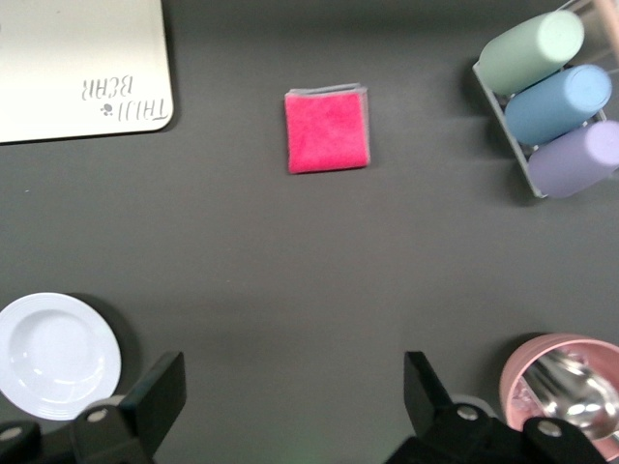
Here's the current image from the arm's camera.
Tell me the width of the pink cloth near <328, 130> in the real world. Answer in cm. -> 12.1 centimeters
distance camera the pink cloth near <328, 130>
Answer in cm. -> 54.8 centimeters
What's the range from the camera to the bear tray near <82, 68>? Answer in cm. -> 56.9 centimeters
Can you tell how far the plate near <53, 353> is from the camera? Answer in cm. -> 63.3 centimeters
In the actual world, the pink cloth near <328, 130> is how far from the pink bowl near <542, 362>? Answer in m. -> 0.483 meters
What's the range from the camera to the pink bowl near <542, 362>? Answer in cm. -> 57.3 centimeters
